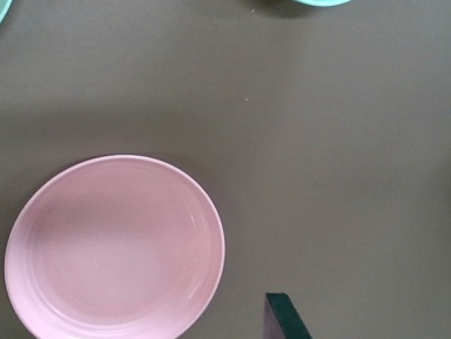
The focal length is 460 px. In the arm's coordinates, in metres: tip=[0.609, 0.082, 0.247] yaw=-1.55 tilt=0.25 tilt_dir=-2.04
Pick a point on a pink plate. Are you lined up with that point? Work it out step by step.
Pink plate: at (115, 249)
Spot straight below the gripper: (84, 144)
Error right in the picture ≈ 0.023 m
Error up in the picture ≈ -0.103 m
Picture right, in the arm's axes = (cos(yaw), sin(yaw)) = (cos(-1.55), sin(-1.55)) = (0.021, -1.000)
Picture up, in the arm's axes = (-sin(yaw), cos(yaw)) = (1.000, 0.021)
Move = error right * picture right + error up * picture up = 0.023 * (0.021, -1.000) + (-0.103) * (1.000, 0.021) = (-0.103, -0.025) m
Target = tip + move = (0.609, 0.082) + (-0.103, -0.025) = (0.506, 0.057) m
Length of the move = sqrt((-0.103)^2 + (-0.025)^2) = 0.106 m
Lined up (within 0.02 m)? 0.106 >= 0.02, so no
